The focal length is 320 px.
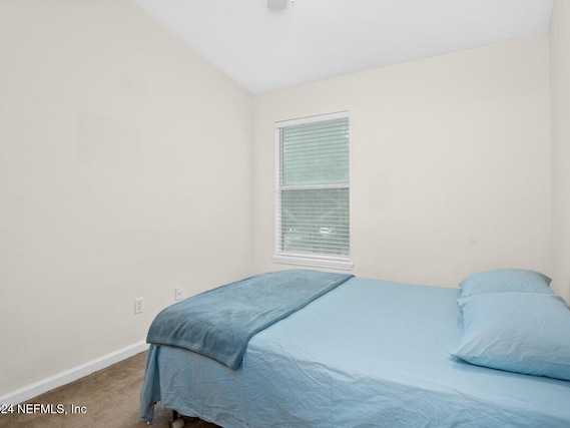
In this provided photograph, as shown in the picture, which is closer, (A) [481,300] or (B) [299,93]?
(A) [481,300]

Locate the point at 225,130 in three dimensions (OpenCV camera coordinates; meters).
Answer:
(-0.66, -0.94, 3.58)

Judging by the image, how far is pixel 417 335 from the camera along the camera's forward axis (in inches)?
57.8

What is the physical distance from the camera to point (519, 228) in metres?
2.55

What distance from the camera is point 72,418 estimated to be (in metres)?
1.83

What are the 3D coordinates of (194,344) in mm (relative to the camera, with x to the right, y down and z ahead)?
(-433, 631, 1546)

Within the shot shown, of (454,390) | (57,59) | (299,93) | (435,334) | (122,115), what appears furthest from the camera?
(299,93)

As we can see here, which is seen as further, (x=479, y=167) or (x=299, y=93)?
(x=299, y=93)

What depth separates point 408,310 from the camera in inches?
72.2

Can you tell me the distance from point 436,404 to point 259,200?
3.14 meters

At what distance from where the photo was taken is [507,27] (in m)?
2.45

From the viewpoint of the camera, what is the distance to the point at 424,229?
9.58 feet

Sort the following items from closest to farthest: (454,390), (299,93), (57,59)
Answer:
(454,390)
(57,59)
(299,93)

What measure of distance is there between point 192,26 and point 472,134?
106 inches

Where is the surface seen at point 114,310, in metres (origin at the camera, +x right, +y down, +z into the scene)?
(-1.33, 0.75, 2.53)

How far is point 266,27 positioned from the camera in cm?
284

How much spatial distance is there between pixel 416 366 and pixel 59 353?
7.51ft

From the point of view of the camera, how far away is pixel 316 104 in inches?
139

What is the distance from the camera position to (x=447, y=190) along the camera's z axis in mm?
2813

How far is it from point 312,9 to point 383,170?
61.2 inches

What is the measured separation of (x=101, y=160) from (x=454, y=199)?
9.63ft

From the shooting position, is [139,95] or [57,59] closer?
[57,59]

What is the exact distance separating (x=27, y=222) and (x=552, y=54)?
12.6 ft
